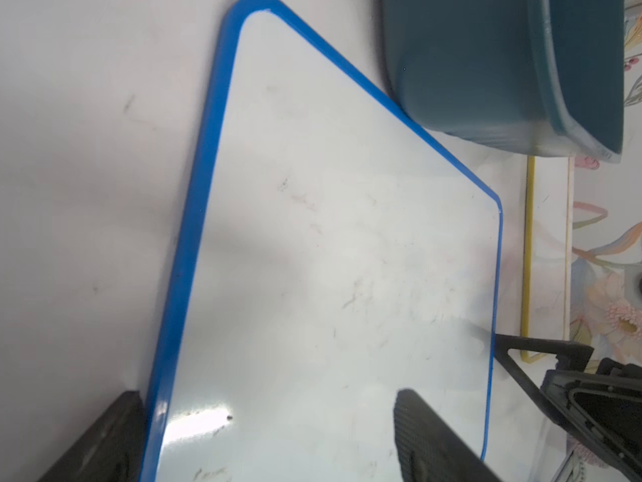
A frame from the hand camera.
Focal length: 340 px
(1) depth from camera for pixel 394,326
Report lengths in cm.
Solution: approximately 19.7 cm
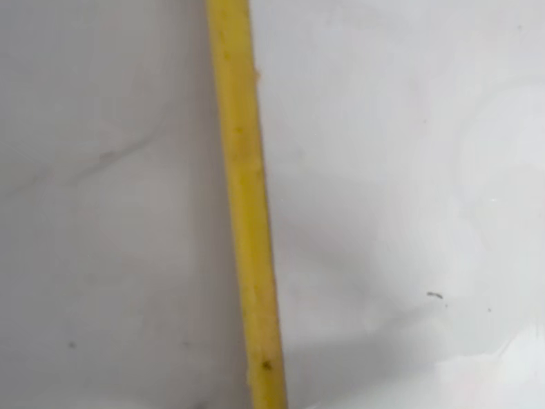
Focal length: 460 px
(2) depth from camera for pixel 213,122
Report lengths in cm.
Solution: approximately 8.7 cm
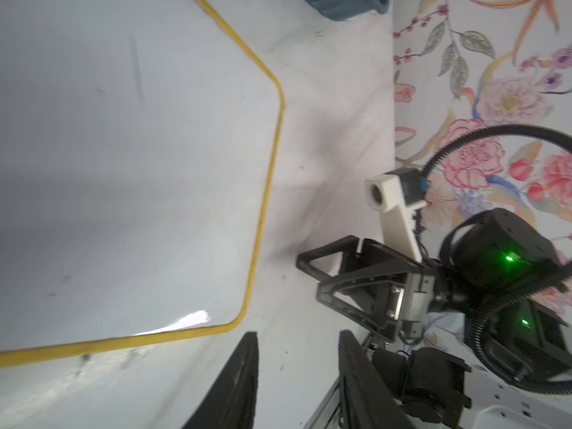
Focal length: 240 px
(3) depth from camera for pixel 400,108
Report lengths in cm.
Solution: approximately 62.6 cm
